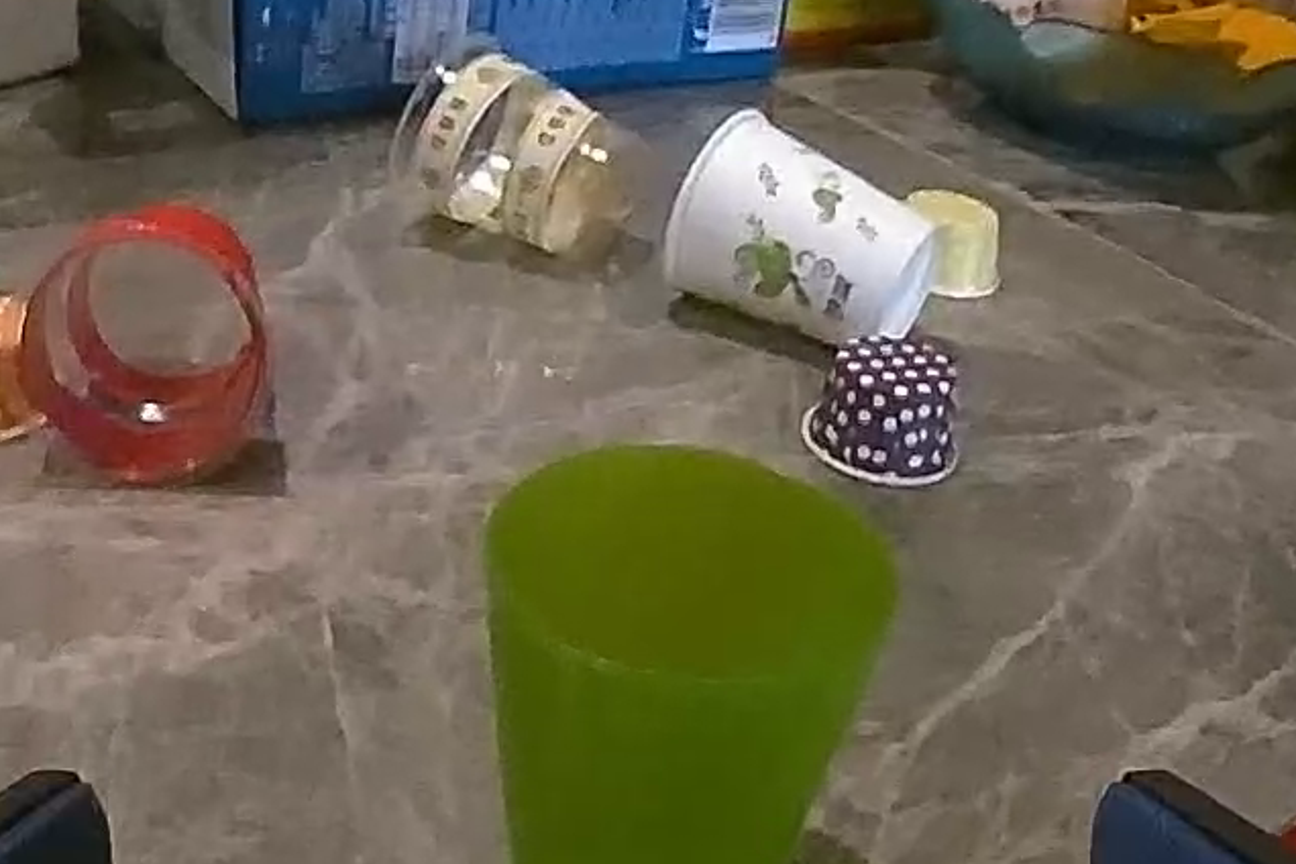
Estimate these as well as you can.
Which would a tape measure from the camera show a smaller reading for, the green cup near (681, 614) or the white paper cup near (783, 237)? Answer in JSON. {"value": "the green cup"}
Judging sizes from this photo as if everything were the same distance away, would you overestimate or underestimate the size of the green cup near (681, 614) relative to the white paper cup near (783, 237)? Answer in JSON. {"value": "overestimate"}
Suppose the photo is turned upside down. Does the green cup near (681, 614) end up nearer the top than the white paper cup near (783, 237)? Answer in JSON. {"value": "yes"}
